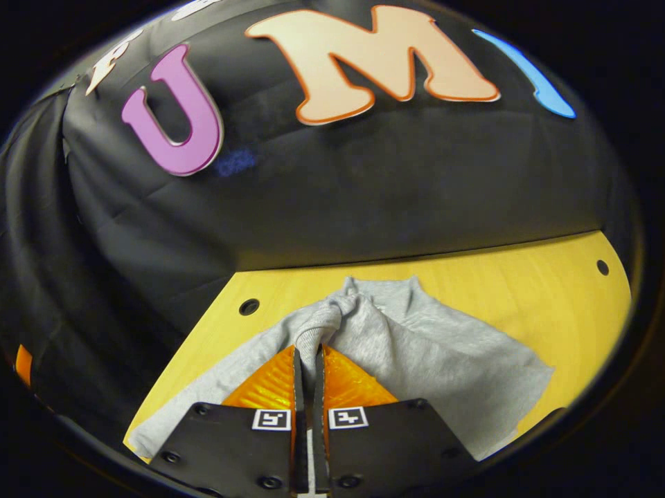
Operator: Checking: how far is the point at <337, 176> from the point at <353, 268> (cm)? Roughly is fine. Leave out the unit.
Robot: 24
Operator: Report the depth value at the point at <433, 232>. (in cm) Roughly is fine. Leave out the unit.
Robot: 42
Operator: How far does the point at <399, 259> sit from the point at <259, 113> (cm)? Roughly is fine. Leave out the unit.
Robot: 44
Operator: the camera and the point at <399, 259> less than 100 cm apart?
Robot: Yes
